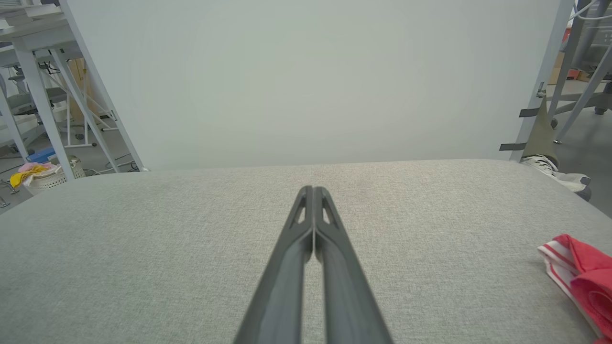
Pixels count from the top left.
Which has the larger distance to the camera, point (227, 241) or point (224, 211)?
point (224, 211)
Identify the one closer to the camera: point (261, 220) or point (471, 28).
point (261, 220)
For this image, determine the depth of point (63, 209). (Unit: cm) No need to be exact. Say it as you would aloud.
forty-two centimetres
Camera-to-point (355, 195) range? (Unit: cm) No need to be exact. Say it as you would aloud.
thirty-six centimetres
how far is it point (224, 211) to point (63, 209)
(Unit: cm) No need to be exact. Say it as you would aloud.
thirty-four centimetres
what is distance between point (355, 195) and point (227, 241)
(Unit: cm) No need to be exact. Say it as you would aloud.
nineteen centimetres
